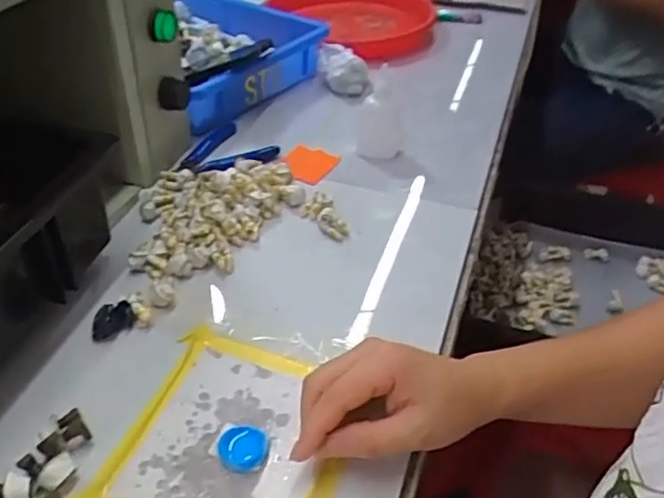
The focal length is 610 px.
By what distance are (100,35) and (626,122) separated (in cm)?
96.9

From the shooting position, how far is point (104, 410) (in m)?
0.440

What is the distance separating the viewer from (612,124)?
1.126 m

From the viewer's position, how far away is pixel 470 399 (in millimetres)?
359

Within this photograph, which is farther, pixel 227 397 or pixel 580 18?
pixel 580 18

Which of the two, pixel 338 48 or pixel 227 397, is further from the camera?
pixel 338 48

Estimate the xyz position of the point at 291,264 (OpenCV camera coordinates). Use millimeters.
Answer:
(-36, 14, 529)

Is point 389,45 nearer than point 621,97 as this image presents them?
Yes

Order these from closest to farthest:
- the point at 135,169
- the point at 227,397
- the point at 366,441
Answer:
the point at 366,441
the point at 227,397
the point at 135,169

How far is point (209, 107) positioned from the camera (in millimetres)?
661

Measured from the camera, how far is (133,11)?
508 millimetres

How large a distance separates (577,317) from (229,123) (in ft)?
1.678

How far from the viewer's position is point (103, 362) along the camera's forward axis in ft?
1.436

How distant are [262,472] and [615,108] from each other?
3.332ft

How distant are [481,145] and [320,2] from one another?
0.501 m

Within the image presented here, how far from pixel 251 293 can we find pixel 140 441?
7.45 inches

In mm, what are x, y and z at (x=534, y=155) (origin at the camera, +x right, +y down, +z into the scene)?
(355, -165, 1093)

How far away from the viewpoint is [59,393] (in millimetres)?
428

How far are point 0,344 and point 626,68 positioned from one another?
1.123 m

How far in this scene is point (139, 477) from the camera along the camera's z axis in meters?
0.352

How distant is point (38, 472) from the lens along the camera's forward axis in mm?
344

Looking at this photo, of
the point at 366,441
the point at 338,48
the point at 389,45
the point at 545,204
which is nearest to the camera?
the point at 366,441

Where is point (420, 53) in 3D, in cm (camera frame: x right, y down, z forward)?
(12.5, -28.1, 87.8)
